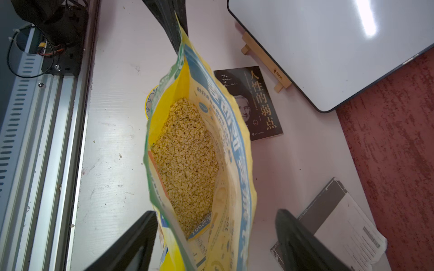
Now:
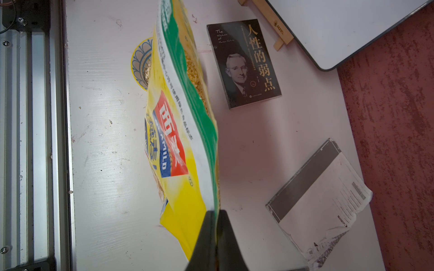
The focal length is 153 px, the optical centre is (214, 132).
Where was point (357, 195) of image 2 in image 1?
[370, 243]
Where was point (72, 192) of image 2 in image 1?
[73, 225]
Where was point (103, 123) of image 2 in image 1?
[113, 157]
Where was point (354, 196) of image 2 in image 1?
[367, 243]
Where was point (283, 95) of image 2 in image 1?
[284, 133]
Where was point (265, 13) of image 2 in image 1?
[266, 62]
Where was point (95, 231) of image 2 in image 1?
out of view
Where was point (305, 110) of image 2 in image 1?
[307, 149]
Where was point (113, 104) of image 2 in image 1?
[124, 139]
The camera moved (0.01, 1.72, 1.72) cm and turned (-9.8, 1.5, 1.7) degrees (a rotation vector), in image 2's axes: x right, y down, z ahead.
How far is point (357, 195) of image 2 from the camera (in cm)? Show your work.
Same point in image 1: (370, 243)
Lens distortion: small, but non-square pixels can throw off triangulation
Depth by eye ~ 40.4 cm
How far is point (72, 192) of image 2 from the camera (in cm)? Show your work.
Same point in image 1: (73, 225)
Lens distortion: small, but non-square pixels can throw off triangulation
Depth by eye ~ 29.6 cm
